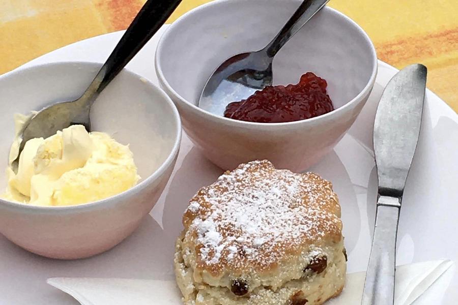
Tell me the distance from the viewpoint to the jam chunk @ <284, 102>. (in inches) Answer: Roughly 17.2 in.
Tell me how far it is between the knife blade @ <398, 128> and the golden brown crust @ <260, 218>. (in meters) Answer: Roughly 0.091 m.
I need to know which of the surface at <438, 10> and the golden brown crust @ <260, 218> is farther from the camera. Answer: The surface at <438, 10>.
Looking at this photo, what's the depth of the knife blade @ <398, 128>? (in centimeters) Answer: Roughly 43.3 cm.
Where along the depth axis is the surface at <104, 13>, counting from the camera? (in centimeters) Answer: Roughly 57.0 cm.
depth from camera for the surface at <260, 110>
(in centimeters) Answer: Roughly 43.4 cm.
